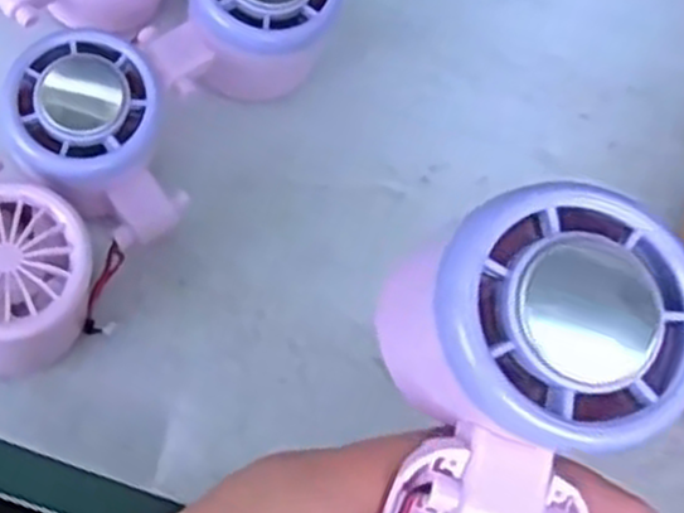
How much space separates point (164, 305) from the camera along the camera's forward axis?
1.169ft

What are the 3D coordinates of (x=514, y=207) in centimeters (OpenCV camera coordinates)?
(3.5, -1.1, 22.3)

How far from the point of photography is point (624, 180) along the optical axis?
16.39 inches

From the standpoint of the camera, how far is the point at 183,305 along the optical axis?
1.175 feet

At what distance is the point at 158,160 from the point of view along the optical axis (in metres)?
0.361

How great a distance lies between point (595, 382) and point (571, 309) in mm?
15

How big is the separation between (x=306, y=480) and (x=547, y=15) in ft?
0.865

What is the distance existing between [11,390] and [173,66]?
13.3cm

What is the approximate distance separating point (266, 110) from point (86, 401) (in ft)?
0.436

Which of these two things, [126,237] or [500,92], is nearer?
[126,237]

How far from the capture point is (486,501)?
0.770 ft

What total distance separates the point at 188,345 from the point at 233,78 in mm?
103

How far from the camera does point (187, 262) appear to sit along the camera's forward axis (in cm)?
36.1

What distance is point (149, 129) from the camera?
1.051 feet

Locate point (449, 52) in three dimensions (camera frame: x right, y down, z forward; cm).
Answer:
(4.3, -8.5, 41.8)

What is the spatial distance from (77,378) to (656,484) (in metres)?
0.205

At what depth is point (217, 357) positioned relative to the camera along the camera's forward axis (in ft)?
1.176

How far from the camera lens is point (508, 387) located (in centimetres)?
21.9

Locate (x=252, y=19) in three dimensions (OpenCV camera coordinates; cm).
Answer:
(-3.1, -8.4, 34.3)
